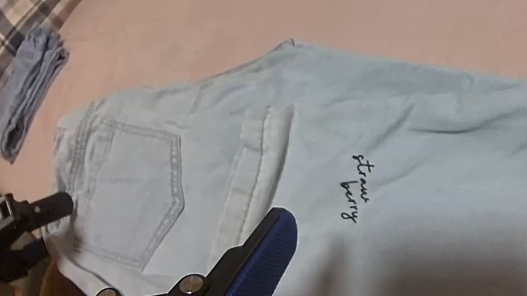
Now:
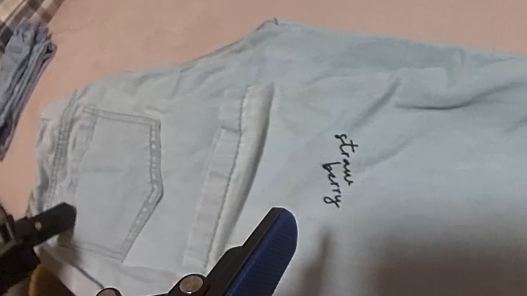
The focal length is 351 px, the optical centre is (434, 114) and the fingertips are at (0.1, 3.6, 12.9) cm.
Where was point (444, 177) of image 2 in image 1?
[452, 196]
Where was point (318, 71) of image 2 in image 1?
[334, 94]
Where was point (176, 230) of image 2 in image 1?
[197, 241]
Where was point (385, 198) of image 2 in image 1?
[398, 214]
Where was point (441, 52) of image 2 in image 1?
[450, 78]
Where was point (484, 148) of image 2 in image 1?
[488, 170]
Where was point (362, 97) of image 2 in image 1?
[377, 121]
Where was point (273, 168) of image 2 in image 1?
[293, 185]
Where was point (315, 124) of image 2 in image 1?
[332, 145]
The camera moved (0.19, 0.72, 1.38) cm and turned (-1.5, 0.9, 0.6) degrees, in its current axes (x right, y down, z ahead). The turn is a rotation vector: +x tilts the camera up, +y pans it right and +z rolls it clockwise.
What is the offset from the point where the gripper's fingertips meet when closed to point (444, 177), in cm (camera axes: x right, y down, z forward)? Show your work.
Match in image 1: (452, 196)
Lens distortion: small
Without the rotation = (452, 196) rotated by (1.5, -0.9, -0.6) degrees = (447, 186)
Shift in y = 186 - 177 = 9 px, too small to triangulate
Depth by eye ≈ 15.6 cm
Right of the camera = (x - centre x) × depth / focal length = (444 - 434) × 15.6 / 351 = 0.4 cm
Down from the camera = (y - centre y) × depth / focal length = (177 - 114) × 15.6 / 351 = 2.8 cm
Offset = (right, down, depth) - fingertips = (0.4, 2.8, 15.6) - (0.1, 3.6, 12.9) = (0.3, -0.8, 2.7) cm
Between the fingers? no
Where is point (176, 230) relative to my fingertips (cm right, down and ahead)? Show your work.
Match in image 1: (197, 241)
Lens distortion: too large to triangulate
Depth by eye ≈ 14.2 cm
Right of the camera ≈ -13.8 cm
Down from the camera ≈ 6.2 cm
Offset = (right, down, depth) - fingertips = (-13.8, 6.2, 14.2) - (0.1, 3.6, 12.9) = (-13.9, 2.6, 1.3) cm
Between the fingers? no
